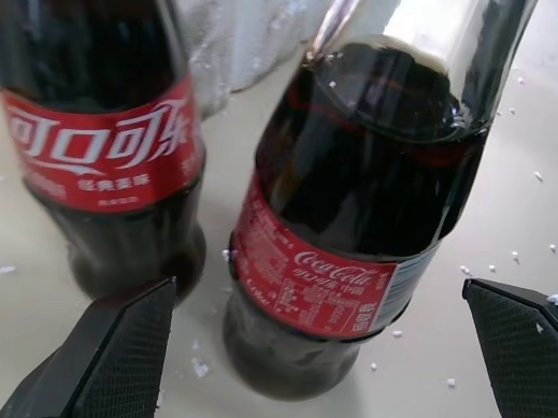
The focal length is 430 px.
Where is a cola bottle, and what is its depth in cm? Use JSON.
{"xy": [90, 74], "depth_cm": 9.2}
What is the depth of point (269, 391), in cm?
17.4
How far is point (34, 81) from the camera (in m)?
0.092
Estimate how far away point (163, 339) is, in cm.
9.5
